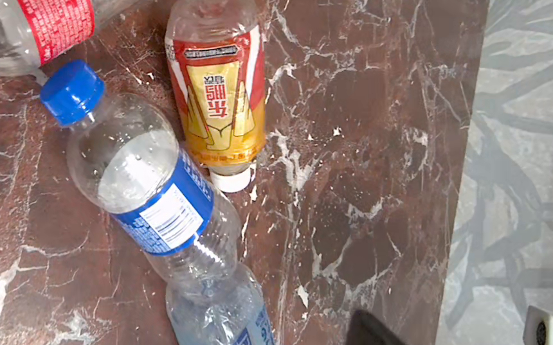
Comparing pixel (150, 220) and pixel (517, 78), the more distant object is pixel (517, 78).
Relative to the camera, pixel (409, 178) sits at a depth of 66.5cm.
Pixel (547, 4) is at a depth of 88.6cm.
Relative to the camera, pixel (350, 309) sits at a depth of 56.6cm.
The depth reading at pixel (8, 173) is 21.1cm.
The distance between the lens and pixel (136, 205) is 22.6cm.
